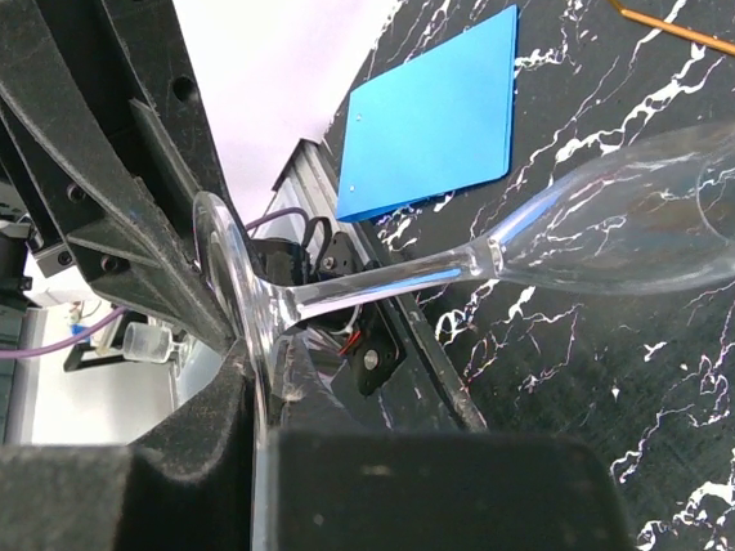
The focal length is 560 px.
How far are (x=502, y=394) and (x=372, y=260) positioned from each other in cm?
22.5

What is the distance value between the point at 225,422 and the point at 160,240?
0.287ft

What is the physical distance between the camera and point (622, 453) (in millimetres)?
355

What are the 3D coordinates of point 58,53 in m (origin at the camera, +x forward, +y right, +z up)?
(0.151, -0.089, 0.064)

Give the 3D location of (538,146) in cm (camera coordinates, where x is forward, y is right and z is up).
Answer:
(45.8, 13.3, 10.2)

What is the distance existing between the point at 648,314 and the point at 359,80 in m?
0.48

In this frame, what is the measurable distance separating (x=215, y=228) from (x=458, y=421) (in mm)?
354

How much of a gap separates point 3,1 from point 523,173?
1.287ft

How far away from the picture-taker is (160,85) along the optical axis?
165mm

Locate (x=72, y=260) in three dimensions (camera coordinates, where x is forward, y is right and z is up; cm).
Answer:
(19.9, -11.1, 0.6)

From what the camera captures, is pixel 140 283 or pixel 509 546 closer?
pixel 509 546

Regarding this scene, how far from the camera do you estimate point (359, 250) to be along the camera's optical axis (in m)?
0.63

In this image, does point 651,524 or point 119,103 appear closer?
point 119,103

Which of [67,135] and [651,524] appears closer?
[67,135]

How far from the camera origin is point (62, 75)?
15.1 centimetres

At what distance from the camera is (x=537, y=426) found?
0.41 meters

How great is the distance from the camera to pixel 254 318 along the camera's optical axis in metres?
0.15

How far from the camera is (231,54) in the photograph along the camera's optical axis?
678 millimetres

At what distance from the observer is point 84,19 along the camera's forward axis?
159mm

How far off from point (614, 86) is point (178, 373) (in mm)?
892

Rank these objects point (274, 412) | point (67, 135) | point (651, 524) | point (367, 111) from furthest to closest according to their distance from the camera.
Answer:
point (367, 111) → point (651, 524) → point (67, 135) → point (274, 412)

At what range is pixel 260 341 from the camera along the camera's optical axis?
0.14 m

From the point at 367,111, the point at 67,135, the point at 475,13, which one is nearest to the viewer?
the point at 67,135
